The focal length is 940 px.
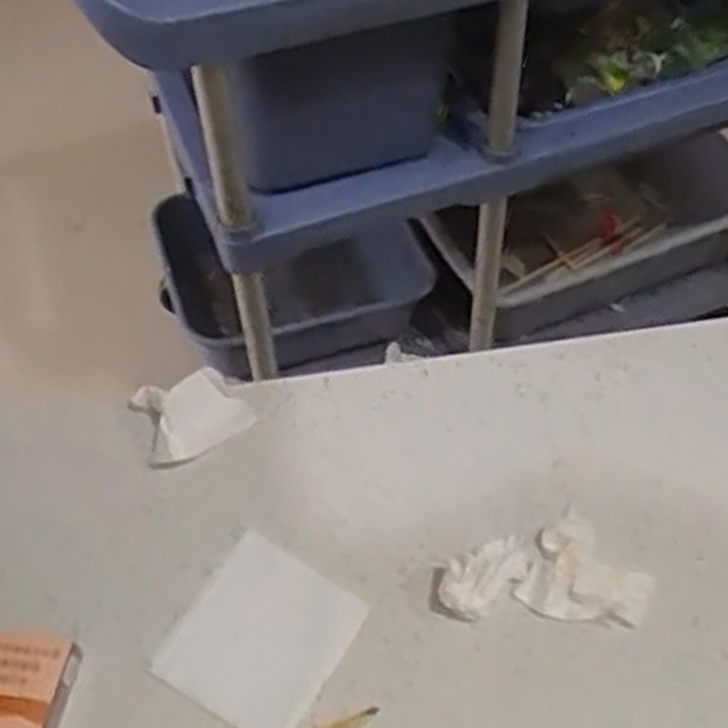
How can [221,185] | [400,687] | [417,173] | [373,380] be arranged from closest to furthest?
[400,687]
[373,380]
[221,185]
[417,173]

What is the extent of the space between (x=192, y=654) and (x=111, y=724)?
0.171 feet

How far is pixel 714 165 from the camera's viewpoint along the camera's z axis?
1423mm

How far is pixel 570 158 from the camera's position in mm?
1089

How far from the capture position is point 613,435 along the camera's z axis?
0.623m

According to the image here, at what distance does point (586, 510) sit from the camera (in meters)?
0.591

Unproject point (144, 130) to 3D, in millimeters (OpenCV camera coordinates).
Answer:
(-450, -484, 1909)

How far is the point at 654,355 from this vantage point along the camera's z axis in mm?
650

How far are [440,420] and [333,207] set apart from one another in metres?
0.458

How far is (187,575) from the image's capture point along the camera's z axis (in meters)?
0.577

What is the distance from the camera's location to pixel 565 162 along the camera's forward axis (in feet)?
3.589

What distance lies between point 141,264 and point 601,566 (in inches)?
54.47

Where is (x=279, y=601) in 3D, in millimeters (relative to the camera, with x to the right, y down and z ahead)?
(-48, 136, 566)

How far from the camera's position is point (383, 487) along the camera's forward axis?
60.8cm

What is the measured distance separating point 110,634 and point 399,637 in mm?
163

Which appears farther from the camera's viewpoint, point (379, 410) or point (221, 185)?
point (221, 185)

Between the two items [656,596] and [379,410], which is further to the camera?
[379,410]

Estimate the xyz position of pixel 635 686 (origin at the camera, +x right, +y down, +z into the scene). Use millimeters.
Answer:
(149, 174, 527)

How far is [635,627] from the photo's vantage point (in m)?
0.542

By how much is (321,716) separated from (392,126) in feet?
2.230

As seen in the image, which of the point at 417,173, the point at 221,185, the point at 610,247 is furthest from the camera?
the point at 610,247

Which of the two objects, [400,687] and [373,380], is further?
[373,380]

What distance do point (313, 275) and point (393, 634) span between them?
943 mm
